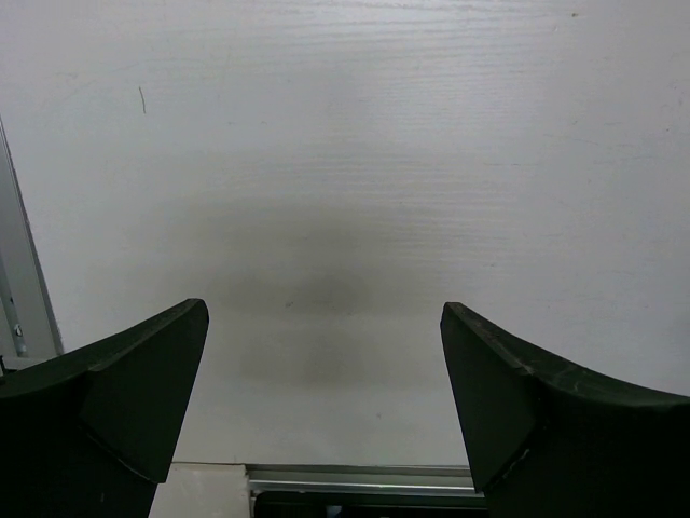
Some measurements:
Of pixel (176,375) and pixel (689,390), the shallower in depth is pixel (176,375).
Measured from the camera, pixel (464,285) is 26.2 cm away.
The camera's distance to pixel (222,19) comes out to 21.2 cm.
The camera's distance to pixel (17,393) comes out to 6.8 cm.
